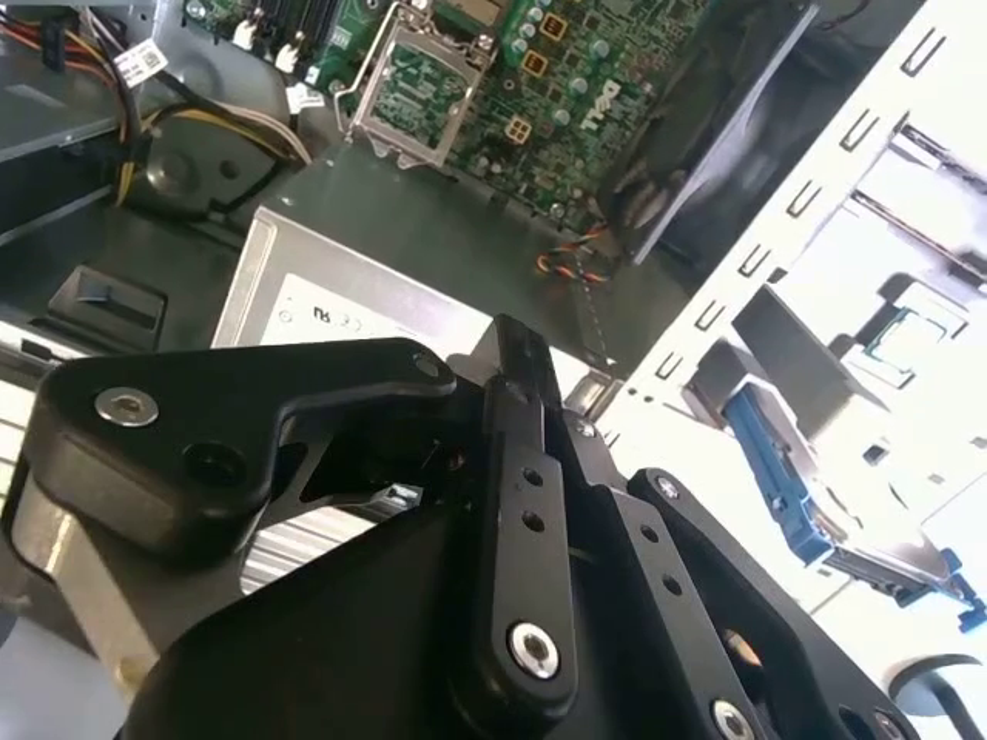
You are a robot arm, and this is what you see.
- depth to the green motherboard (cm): 31.0
